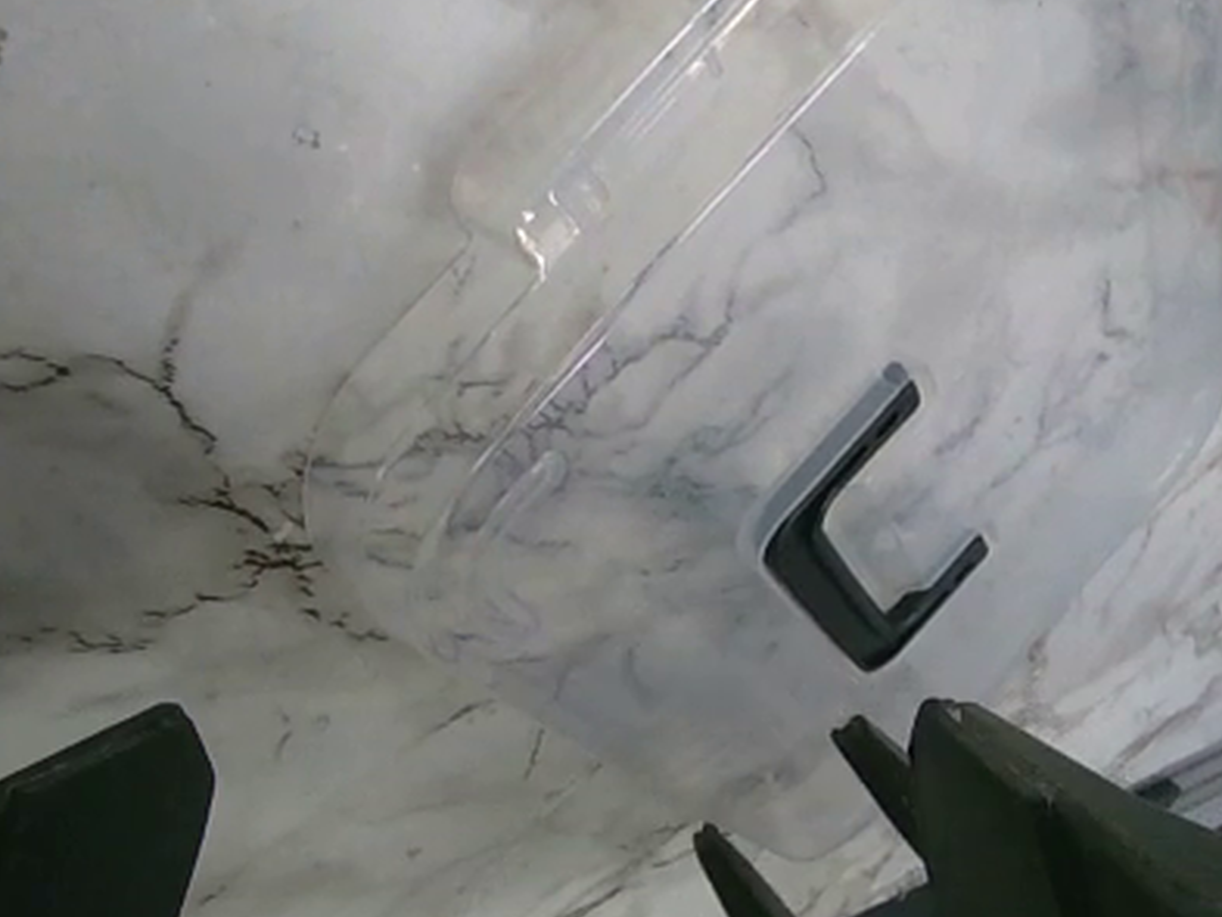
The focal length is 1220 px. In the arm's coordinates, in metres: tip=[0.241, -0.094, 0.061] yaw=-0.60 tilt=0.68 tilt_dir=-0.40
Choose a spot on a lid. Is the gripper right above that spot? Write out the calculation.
Lid: at (785, 390)
Spot straight below the gripper: (352, 523)
Gap right in the image ~ 0.088 m
Gap up in the image ~ -0.014 m (as if seen from straight overhead; perspective puts the point's pixel above the landing spot)
Image right, in the arm's axes = (cos(yaw), sin(yaw)) = (cos(-0.60), sin(-0.60)) = (0.825, -0.565)
Image up, in the arm's axes = (-sin(yaw), cos(yaw)) = (0.565, 0.825)
Move = gap right * image right + gap up * image up = 0.088 * (0.825, -0.565) + (-0.014) * (0.565, 0.825) = (0.065, -0.061) m
New position = tip + move = (0.241, -0.094) + (0.065, -0.061) = (0.306, -0.155) m
Length of the move = sqrt(0.065**2 + (-0.061)**2) = 0.089 m
Lined up (within 0.02 m)? 0.089 >= 0.02, so no
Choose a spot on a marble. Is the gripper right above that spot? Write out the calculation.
Marble: at (38, 141)
Spot straight below the gripper: (352, 523)
Gap right in the image ~ -0.026 m
Gap up in the image ~ 0.065 m
Image right, in the arm's axes = (cos(yaw), sin(yaw)) = (cos(-0.60), sin(-0.60)) = (0.825, -0.565)
Image up, in the arm's axes = (-sin(yaw), cos(yaw)) = (0.565, 0.825)
Move = gap right * image right + gap up * image up = -0.026 * (0.825, -0.565) + 0.065 * (0.565, 0.825) = (0.015, 0.068) m
New position = tip + move = (0.241, -0.094) + (0.015, 0.068) = (0.256, -0.026) m
Length of the move = sqrt(0.015**2 + 0.068**2) = 0.070 m
Lined up (within 0.02 m)? 0.070 >= 0.02, so no
